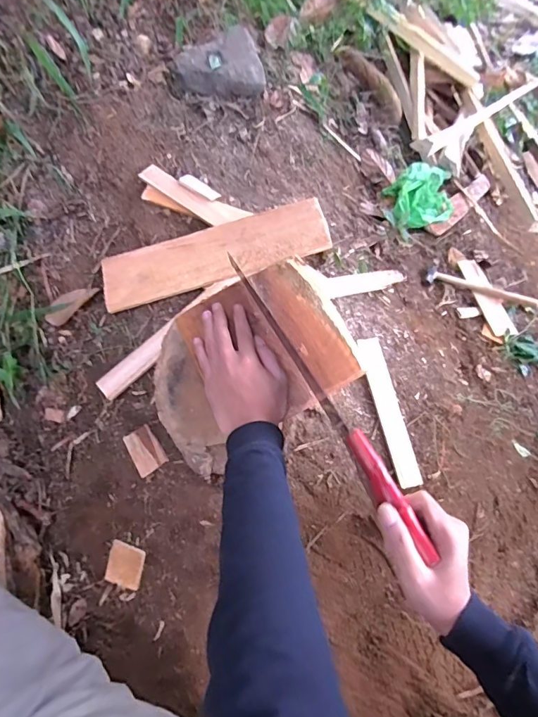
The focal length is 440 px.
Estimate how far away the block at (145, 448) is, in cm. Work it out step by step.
Edges: (131, 432), (154, 472)
Physical span ~ 7.2 cm
Span in the image = sqrt((154 - 131)**2 + (472 - 432)**2) = 46 px
Depth = focal length * physical span / span in the image = 440 * 7.2 / 46 = 68.9 cm
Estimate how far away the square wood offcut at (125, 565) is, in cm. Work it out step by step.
Edges: (130, 544), (119, 588)
Physical span ~ 6.8 cm
Span in the image = sqrt((130 - 119)**2 + (588 - 544)**2) = 45 px
Depth = focal length * physical span / span in the image = 440 * 6.8 / 45 = 66.5 cm
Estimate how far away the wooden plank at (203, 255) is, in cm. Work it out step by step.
Edges: (104, 287), (326, 222)
Physical span ~ 40.1 cm
Span in the image = sqrt((326 - 104)**2 + (287 - 222)**2) = 231 px
Depth = focal length * physical span / span in the image = 440 * 40.1 / 231 = 76.4 cm
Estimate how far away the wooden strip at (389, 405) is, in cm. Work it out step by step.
Edges: (367, 339), (412, 489)
Physical span ~ 25.2 cm
Span in the image = sqrt((412 - 367)**2 + (489 - 339)**2) = 157 px
Depth = focal length * physical span / span in the image = 440 * 25.2 / 157 = 70.6 cm
